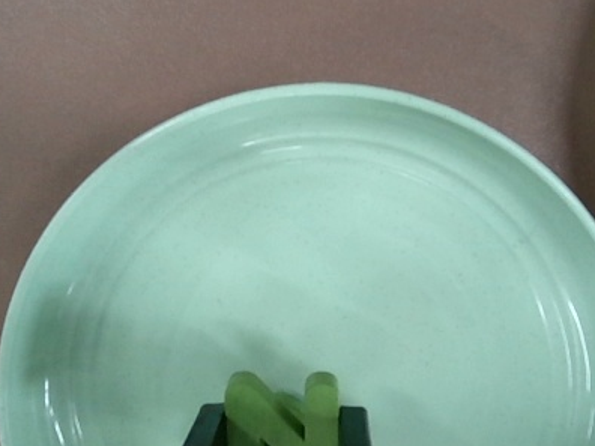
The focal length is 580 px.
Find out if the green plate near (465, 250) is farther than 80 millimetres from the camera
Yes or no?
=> Yes
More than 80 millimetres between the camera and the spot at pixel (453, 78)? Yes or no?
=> Yes
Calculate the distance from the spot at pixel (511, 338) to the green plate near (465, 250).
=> 34 millimetres
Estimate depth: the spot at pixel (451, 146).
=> 172 millimetres
